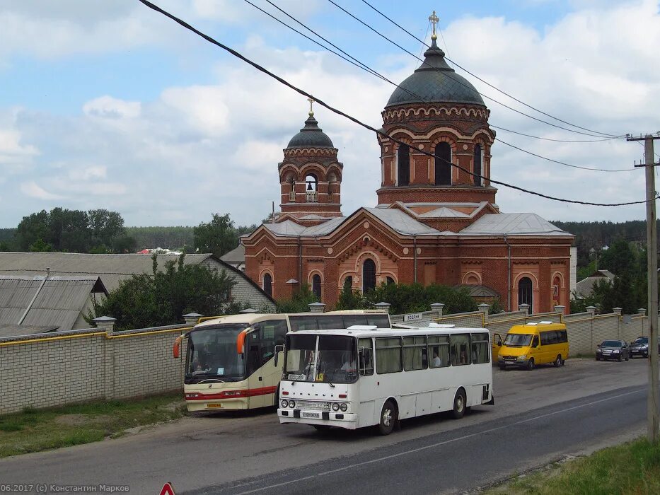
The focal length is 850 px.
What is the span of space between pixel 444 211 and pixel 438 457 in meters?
31.6

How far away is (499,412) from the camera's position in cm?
1917

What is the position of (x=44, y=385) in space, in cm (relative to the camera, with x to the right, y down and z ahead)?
(-576, 278, 1709)

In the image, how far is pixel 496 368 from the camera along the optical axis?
30.9 m

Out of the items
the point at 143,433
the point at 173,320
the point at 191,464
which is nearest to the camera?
the point at 191,464

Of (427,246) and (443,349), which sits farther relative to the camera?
(427,246)

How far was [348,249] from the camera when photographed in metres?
43.7

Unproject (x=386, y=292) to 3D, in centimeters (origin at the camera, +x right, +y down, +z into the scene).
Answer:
(239, 189, 3581)

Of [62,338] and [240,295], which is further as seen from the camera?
[240,295]

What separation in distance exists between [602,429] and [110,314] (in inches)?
553

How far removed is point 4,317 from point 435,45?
27.7 meters

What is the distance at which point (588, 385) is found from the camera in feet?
84.4

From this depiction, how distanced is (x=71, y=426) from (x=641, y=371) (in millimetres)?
22227

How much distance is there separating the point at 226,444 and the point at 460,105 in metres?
33.5

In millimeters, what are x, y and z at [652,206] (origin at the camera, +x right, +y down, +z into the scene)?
(6229, -799, 16393)

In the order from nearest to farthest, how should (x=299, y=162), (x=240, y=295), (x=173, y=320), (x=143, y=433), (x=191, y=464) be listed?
(x=191, y=464), (x=143, y=433), (x=173, y=320), (x=240, y=295), (x=299, y=162)

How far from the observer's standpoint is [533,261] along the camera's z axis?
4182 cm

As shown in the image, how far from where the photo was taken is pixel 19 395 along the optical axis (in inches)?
653

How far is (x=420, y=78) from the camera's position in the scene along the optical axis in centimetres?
4628

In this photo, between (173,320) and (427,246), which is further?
(427,246)

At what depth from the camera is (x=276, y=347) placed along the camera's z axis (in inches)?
733

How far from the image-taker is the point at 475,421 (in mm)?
17783

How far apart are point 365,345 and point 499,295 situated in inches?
1090
